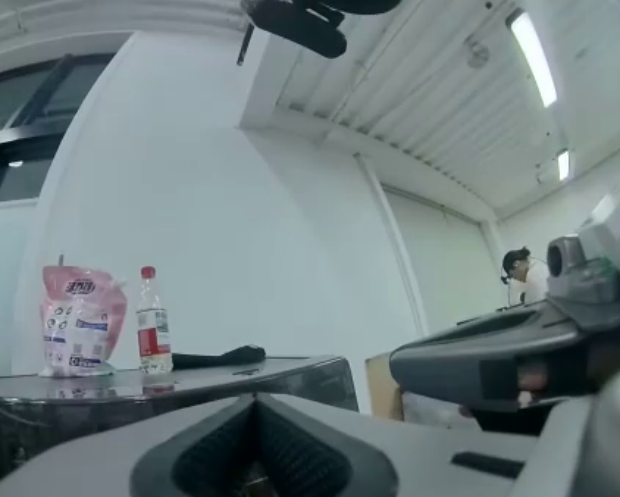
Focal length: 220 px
Q1. From the camera's viewpoint, is the pink pouch at (78, 321) closer in than pixel (237, 225)?
A) Yes
B) No
A1. A

Q2. From the camera's viewpoint, is pixel (391, 156) closer in than pixel (94, 359)?
A) No
B) Yes
A2. A

Q3. From the camera's viewpoint, is pixel (370, 100) closer in than pixel (63, 278)?
A) Yes
B) No
A3. B

Q4. From the camera's viewpoint, is pixel (397, 178) closer in than pixel (313, 374)?
A) Yes
B) No
A4. B

Q5. How much is the distance from the pink pouch at (78, 321) to pixel (370, 100)?
A) 4484 millimeters
B) 1225 millimeters
C) 2344 millimeters
A5. C

